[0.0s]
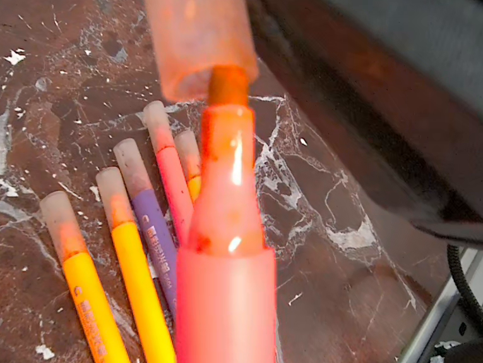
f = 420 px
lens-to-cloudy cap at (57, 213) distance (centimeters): 22.5
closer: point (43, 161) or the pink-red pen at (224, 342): pink-red pen at (224, 342)
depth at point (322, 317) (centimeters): 30.7
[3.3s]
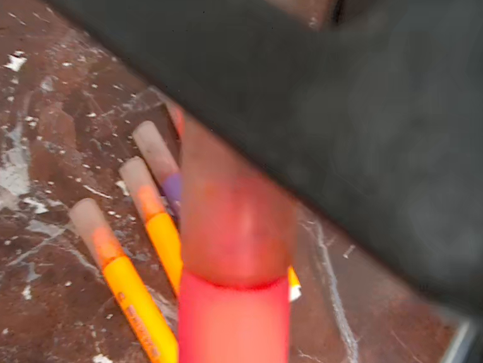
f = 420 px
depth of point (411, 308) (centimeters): 28.1
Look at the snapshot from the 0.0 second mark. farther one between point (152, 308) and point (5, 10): point (5, 10)
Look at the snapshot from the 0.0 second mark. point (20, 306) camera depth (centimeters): 20.3
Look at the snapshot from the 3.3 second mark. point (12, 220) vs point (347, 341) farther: point (347, 341)
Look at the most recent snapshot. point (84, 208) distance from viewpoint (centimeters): 22.3
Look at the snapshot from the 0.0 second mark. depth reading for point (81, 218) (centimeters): 24.4
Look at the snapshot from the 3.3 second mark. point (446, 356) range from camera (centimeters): 27.3
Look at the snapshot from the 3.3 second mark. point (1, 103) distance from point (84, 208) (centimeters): 8.3
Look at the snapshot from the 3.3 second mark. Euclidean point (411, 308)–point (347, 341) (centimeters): 5.6
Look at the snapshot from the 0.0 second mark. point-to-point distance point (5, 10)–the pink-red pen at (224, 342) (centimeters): 30.8
